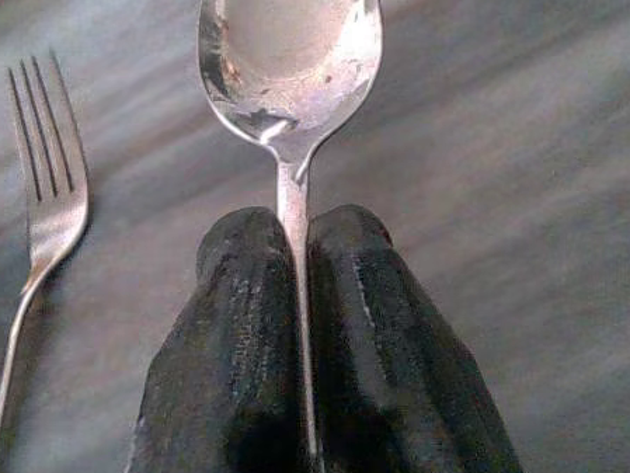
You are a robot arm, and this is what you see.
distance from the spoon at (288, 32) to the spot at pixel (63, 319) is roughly 0.08 m
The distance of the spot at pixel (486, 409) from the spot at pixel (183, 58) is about 0.14 m.
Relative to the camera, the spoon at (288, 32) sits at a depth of 0.13 m.
